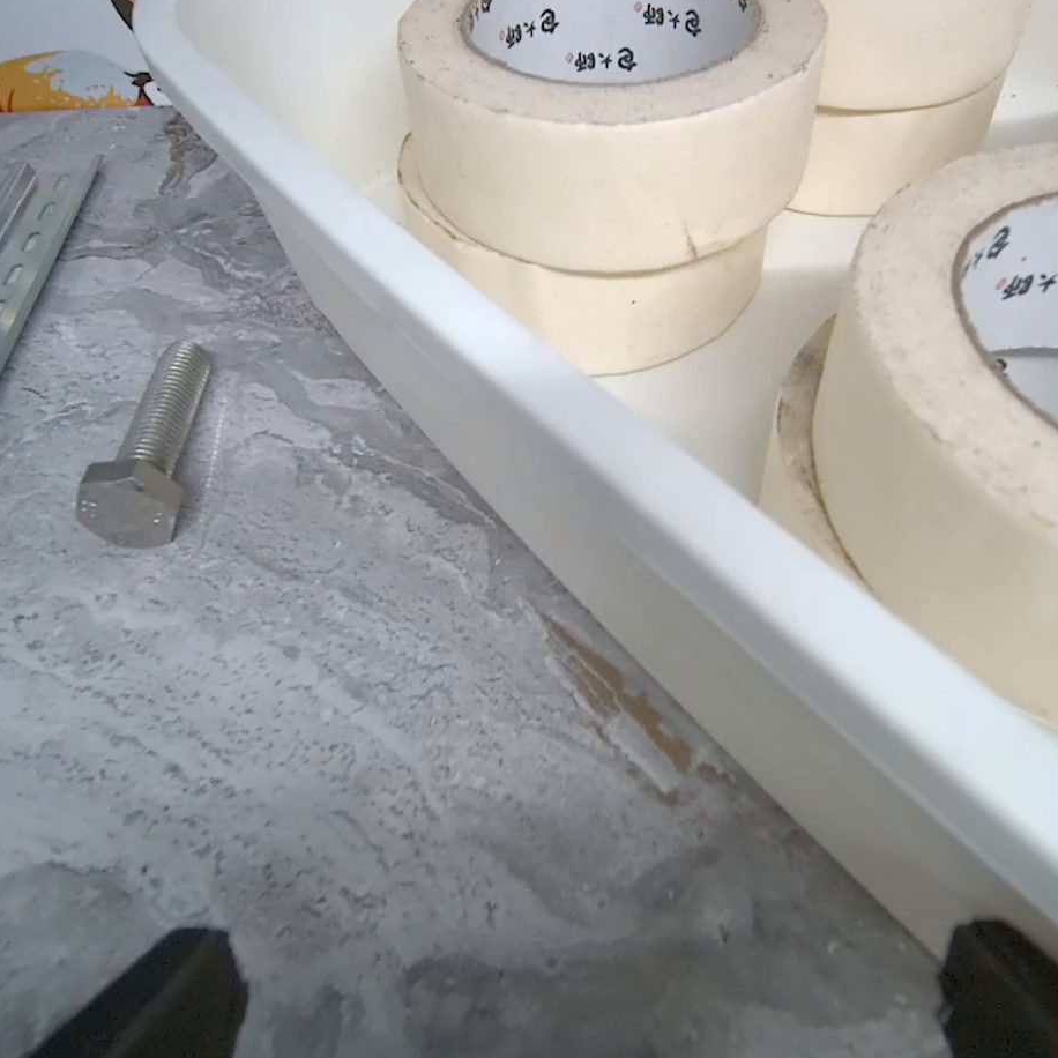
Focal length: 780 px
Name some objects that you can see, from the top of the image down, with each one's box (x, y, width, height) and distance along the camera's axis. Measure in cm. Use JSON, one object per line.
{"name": "masking tape roll", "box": [398, 140, 369, 234], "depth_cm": 21.1}
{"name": "silver hex bolt", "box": [76, 342, 135, 205], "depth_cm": 19.1}

